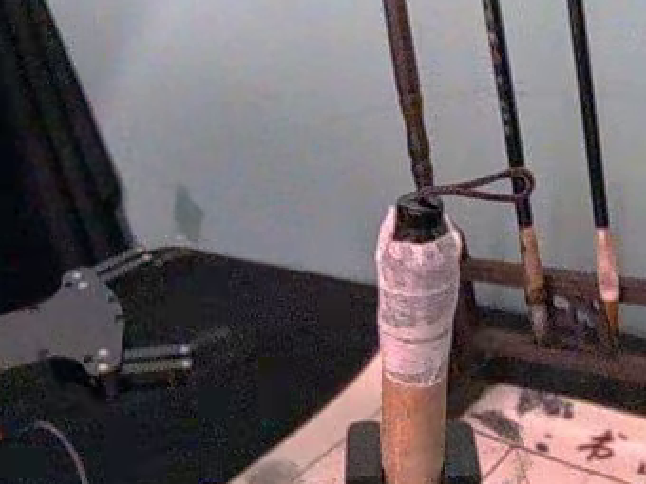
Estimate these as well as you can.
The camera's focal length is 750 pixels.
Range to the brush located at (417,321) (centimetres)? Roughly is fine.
~12 centimetres
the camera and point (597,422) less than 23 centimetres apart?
No
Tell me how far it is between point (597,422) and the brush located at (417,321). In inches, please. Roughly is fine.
~14 inches
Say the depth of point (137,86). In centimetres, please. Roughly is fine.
~87 centimetres
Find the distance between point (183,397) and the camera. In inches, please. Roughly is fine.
~24 inches
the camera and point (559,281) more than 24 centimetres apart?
Yes
